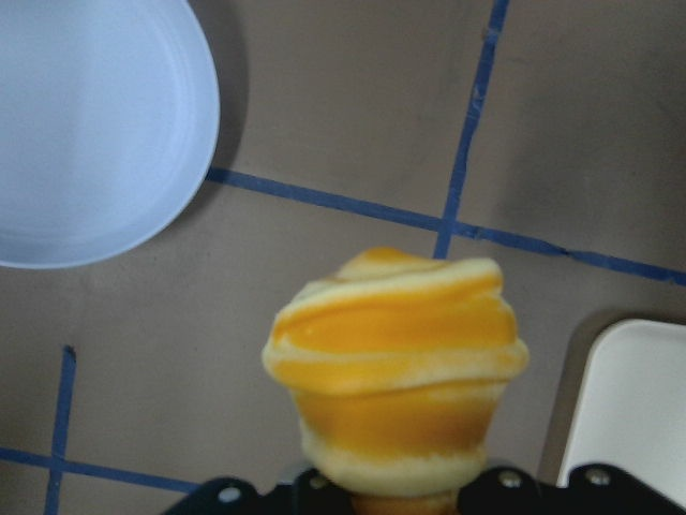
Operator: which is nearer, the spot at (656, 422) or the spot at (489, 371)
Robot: The spot at (489, 371), by the look of it.
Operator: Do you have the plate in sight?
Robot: yep
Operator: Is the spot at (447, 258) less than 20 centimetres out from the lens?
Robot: nope
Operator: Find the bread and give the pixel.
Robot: (397, 364)
